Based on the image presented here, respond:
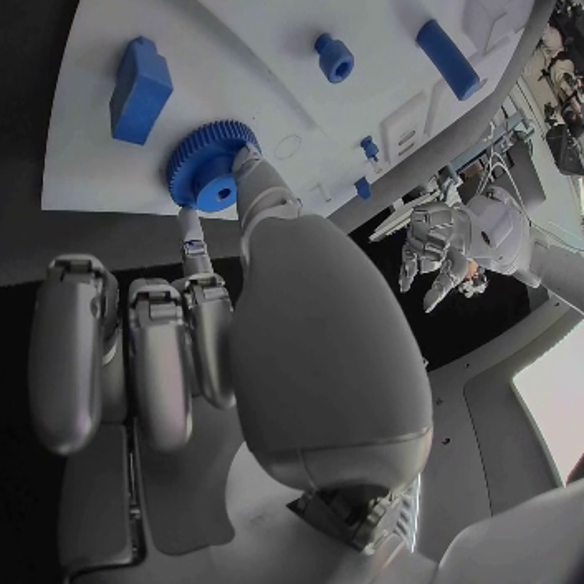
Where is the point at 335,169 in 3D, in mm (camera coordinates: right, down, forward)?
(50, -105, 228)

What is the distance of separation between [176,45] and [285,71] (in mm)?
50

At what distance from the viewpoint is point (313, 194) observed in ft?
0.86

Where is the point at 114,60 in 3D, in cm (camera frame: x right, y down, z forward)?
(-6.1, -6.7, 4.4)

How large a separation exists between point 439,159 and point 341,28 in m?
0.55

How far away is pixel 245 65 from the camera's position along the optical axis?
75 mm

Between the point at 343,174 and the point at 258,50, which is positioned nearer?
the point at 258,50

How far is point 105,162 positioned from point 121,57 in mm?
53

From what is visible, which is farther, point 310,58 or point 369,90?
point 369,90

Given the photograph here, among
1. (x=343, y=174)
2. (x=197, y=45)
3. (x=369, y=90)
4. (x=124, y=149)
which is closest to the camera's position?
(x=197, y=45)

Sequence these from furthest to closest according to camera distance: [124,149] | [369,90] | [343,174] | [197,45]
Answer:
[343,174]
[369,90]
[124,149]
[197,45]

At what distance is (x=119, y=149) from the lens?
7.8cm

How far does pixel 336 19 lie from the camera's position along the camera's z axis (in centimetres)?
6.7

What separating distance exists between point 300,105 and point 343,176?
157mm

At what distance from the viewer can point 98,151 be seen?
0.07m

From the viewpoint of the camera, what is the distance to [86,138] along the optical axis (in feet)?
0.20

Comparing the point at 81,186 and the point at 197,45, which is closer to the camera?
the point at 197,45

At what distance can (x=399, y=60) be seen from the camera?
10.7 cm

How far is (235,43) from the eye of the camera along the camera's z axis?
0.210ft

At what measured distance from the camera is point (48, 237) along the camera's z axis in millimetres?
91

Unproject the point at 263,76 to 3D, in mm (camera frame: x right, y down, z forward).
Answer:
(-10, -82, 85)

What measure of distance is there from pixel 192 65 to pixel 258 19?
0.101ft
